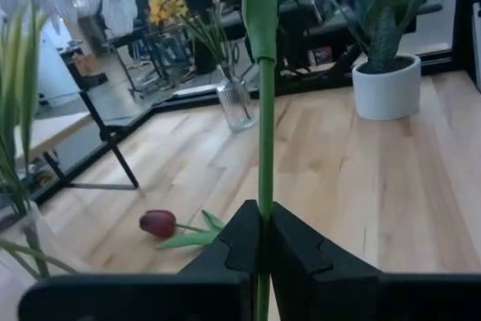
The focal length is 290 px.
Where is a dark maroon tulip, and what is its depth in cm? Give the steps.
Position in the image: (158, 218)
Edges: (140, 224), (175, 224)
Apparent span = 175 - 140 = 35 px
Real span ≈ 4.6 cm
Distance from the camera = focal length × real span / apparent span = 290 × 4.6 / 35 = 38.1 cm
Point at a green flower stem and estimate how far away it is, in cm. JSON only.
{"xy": [265, 62], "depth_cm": 9.7}
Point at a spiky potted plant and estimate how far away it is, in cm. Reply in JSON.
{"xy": [387, 77], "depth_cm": 41.6}
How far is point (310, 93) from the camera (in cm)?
63.1
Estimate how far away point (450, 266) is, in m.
0.244
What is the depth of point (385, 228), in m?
0.293
